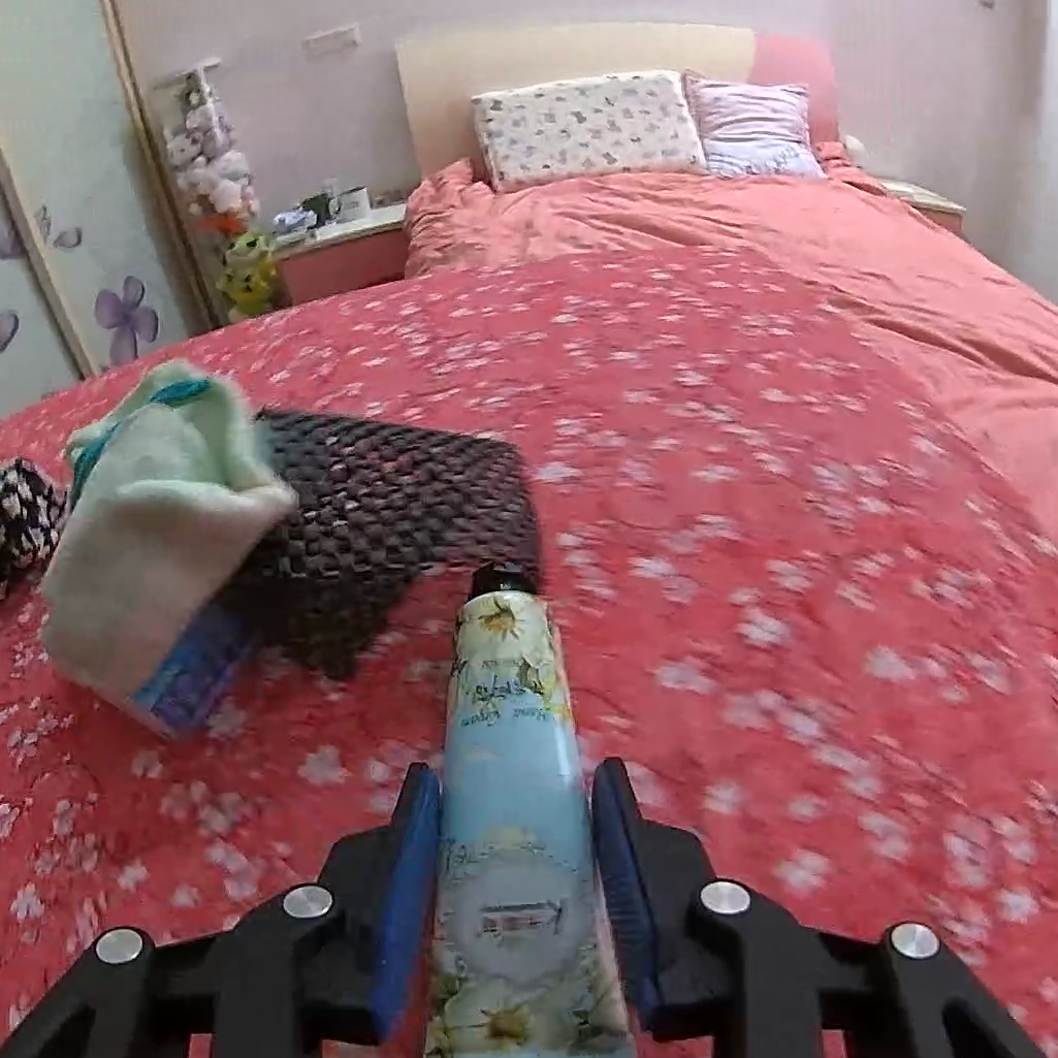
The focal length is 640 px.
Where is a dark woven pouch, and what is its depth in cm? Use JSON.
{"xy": [391, 502], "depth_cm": 16.0}
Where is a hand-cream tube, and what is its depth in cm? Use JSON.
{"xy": [522, 978], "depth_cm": 8.6}
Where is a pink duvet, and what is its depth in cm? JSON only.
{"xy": [975, 329], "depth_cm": 80.2}
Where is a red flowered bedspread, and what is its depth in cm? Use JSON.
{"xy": [843, 665], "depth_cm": 14.9}
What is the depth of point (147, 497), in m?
0.12
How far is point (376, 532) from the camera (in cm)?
15.5
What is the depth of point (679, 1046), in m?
0.10
